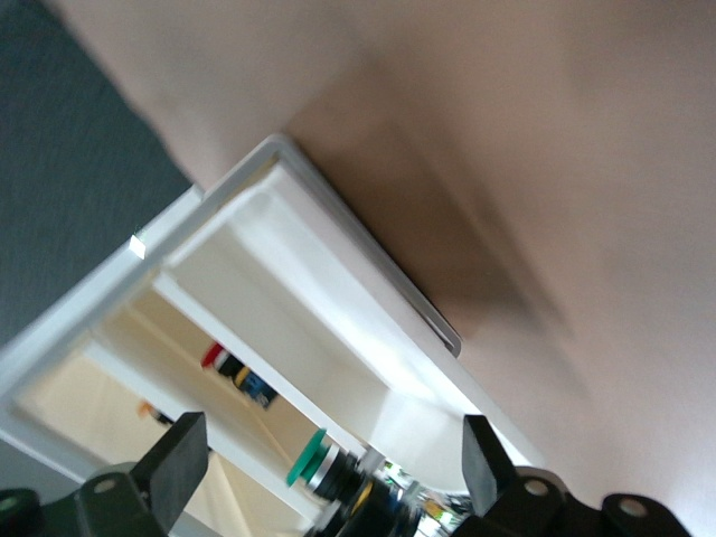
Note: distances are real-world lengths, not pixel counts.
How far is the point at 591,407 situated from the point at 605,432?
0.039m

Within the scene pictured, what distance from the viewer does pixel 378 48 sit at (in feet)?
0.713

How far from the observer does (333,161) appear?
0.344 metres

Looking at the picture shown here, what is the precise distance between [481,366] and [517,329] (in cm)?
13.2

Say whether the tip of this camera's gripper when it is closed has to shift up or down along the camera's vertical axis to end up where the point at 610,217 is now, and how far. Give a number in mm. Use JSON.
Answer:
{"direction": "up", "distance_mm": 88}

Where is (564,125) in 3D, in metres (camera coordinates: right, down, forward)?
(0.084, -0.061, 0.178)

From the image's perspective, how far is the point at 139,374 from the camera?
12.53 inches

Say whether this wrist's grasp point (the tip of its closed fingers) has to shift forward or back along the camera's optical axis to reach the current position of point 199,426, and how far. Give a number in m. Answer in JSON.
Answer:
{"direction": "back", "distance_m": 0.019}

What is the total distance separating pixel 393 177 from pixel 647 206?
161 mm

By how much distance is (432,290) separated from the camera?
40.4 cm

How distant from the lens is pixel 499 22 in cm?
16.3

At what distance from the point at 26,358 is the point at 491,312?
34.1cm

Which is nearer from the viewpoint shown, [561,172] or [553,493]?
[553,493]

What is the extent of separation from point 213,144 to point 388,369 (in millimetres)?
335

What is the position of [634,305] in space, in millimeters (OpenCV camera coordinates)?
(148, 18, 233)

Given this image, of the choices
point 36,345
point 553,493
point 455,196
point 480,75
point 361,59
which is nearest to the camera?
point 553,493

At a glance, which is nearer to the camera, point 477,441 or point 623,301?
point 477,441

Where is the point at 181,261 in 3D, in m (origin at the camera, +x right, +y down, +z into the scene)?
(-0.134, -0.009, 0.323)

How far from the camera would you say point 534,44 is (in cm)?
16.1

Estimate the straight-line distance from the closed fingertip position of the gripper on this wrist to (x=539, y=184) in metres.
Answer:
0.153

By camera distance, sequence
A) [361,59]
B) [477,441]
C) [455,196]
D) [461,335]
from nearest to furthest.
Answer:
1. [477,441]
2. [361,59]
3. [455,196]
4. [461,335]

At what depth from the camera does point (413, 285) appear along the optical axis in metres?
0.417

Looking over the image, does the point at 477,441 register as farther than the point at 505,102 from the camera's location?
No

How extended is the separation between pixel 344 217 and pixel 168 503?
0.945 ft

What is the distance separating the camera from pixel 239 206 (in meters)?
0.278

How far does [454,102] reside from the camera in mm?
210

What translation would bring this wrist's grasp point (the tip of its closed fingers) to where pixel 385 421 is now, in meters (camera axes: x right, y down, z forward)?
(0.033, 0.081, 0.255)
